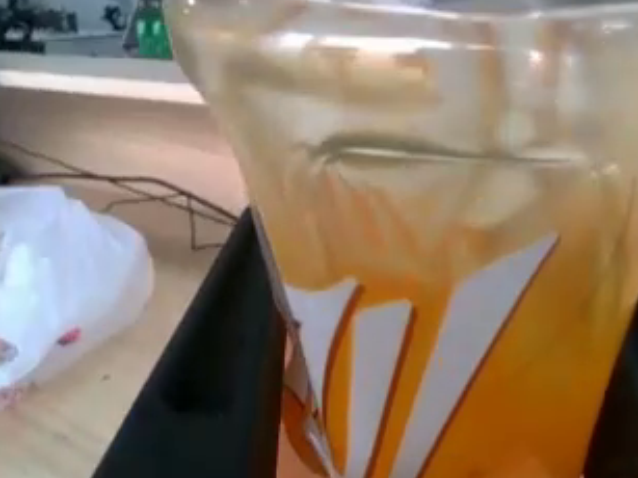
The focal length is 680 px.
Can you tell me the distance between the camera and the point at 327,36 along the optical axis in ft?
0.232

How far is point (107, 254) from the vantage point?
53.8cm

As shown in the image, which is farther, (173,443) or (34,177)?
(34,177)

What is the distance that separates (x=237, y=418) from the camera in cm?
7.9

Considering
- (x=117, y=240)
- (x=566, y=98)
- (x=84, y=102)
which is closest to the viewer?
(x=566, y=98)

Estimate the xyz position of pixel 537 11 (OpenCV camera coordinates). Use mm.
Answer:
(22, -23, 67)

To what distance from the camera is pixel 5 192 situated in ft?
2.063

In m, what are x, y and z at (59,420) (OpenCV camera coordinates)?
(-0.169, 0.119, 0.458)

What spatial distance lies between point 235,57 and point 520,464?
0.062m

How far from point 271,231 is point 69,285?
43.2 cm

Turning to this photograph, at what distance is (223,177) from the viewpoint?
0.792m

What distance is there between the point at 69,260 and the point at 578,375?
0.476 meters

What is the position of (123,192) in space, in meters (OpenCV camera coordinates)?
(-0.249, -0.061, 0.890)

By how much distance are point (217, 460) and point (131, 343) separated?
0.498 m

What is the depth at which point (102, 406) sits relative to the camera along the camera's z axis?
47.0 centimetres

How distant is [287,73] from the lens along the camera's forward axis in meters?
0.073

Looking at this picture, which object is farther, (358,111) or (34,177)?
(34,177)

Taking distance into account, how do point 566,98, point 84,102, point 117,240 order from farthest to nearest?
point 84,102 → point 117,240 → point 566,98

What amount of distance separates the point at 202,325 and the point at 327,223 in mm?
25

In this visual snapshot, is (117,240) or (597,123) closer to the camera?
(597,123)

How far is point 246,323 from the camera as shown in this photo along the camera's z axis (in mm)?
93

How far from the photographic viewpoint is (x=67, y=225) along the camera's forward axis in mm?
560
